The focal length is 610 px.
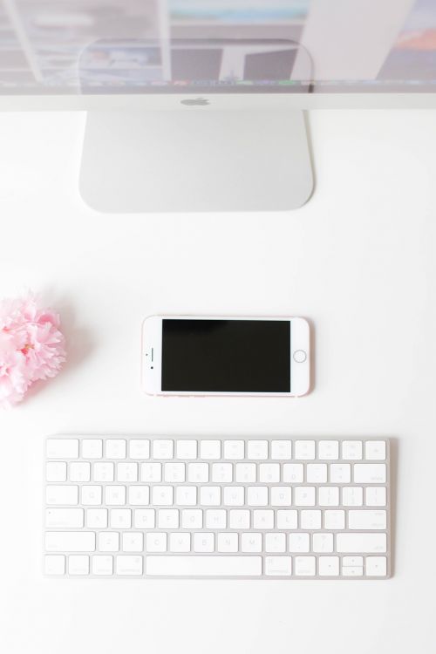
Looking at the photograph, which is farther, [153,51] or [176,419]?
[176,419]

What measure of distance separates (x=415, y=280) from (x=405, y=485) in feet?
0.79

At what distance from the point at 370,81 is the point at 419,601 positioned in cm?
58

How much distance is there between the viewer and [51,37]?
498 mm

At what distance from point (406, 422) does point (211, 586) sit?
0.30 metres

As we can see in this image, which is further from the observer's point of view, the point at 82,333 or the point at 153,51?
the point at 82,333

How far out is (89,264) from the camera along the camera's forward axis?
28.5 inches

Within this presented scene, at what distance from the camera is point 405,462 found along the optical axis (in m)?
0.72

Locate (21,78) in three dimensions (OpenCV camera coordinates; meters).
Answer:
(-0.19, -0.23, 0.58)

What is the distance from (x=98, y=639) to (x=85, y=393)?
0.28 metres

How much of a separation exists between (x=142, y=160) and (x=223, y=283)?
6.6 inches

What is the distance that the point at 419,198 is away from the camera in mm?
735

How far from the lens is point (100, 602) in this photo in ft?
2.30

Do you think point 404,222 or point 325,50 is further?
point 404,222

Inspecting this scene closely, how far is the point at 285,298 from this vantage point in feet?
2.37

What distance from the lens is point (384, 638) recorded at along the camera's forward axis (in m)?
0.71

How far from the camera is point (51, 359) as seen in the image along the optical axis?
68cm

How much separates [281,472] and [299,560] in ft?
0.33

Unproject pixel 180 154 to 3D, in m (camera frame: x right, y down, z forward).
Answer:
(-0.04, -0.19, 0.69)

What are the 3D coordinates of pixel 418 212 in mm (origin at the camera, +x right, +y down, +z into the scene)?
(241, -138, 734)

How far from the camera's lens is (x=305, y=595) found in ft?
2.31
